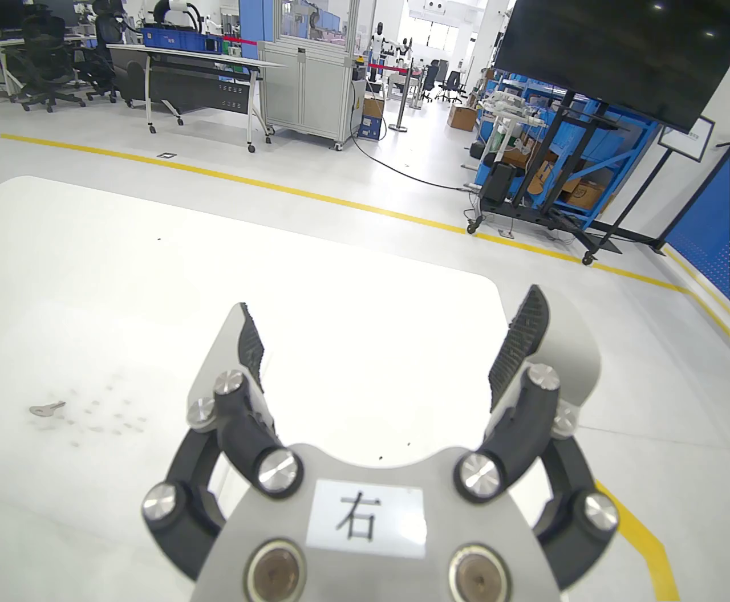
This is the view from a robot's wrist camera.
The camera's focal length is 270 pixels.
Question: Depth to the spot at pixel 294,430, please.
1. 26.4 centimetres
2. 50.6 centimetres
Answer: 1

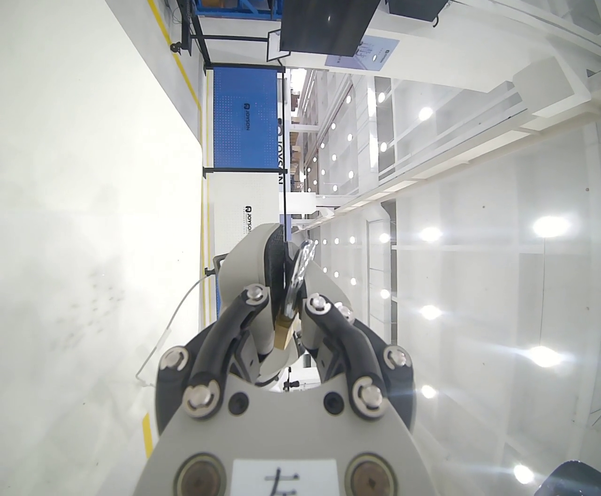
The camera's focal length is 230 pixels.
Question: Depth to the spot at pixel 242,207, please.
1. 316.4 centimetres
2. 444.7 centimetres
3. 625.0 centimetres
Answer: 1

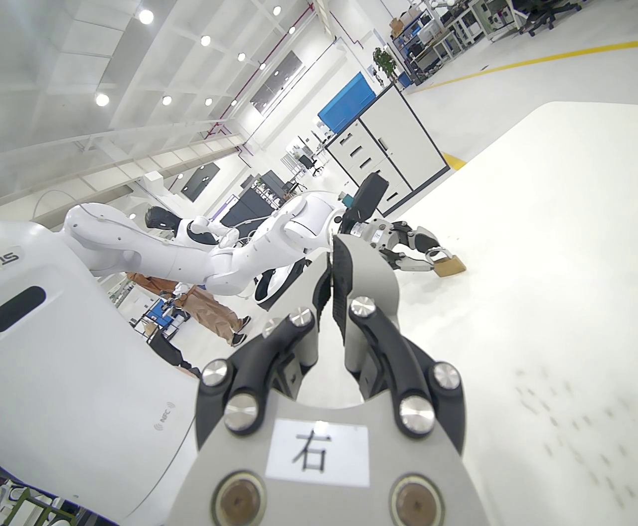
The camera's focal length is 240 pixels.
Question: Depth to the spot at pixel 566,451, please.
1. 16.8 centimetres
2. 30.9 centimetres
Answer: 1

